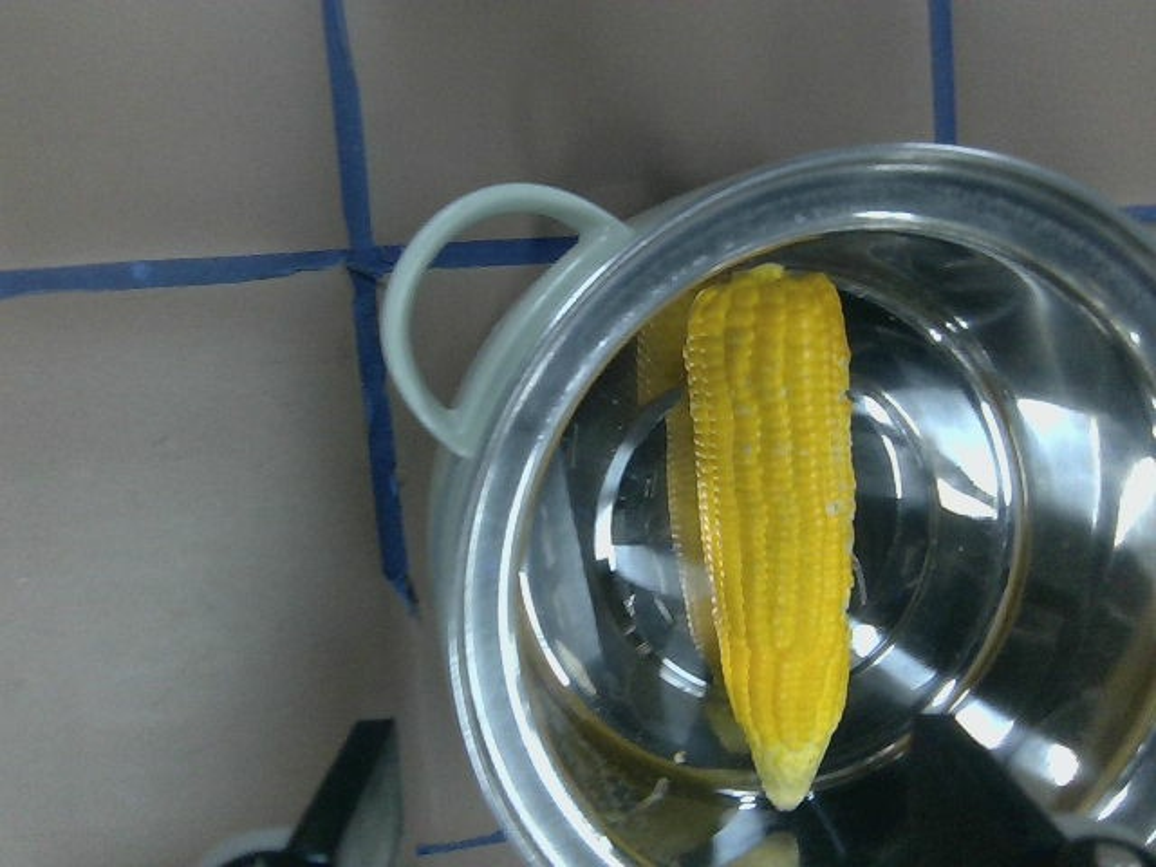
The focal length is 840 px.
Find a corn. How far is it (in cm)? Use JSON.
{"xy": [768, 356], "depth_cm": 23.7}
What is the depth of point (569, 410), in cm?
20.6
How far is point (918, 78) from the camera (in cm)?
34.4
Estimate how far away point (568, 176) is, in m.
0.325
